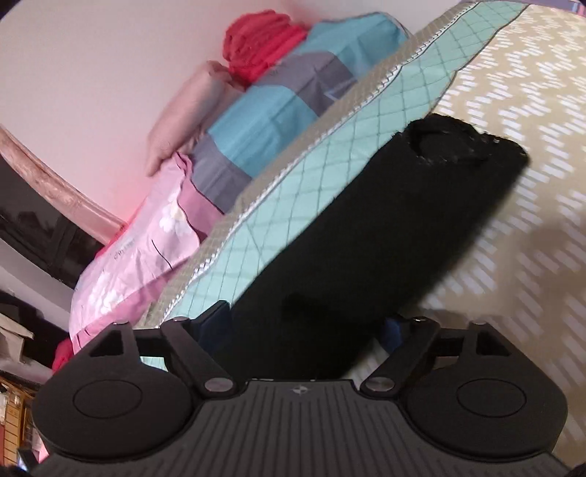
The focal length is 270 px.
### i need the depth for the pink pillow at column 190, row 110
approximately 84.0 centimeters

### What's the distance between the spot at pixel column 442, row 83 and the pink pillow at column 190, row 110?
approximately 88.6 centimeters

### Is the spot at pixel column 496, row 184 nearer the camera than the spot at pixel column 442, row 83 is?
yes

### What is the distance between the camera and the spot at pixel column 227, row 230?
approximately 30.3 centimeters

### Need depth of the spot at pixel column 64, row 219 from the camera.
approximately 131.1 centimeters

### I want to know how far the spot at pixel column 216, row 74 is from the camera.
approximately 79.9 centimeters

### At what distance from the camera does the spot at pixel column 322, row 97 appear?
approximately 65.5 centimeters

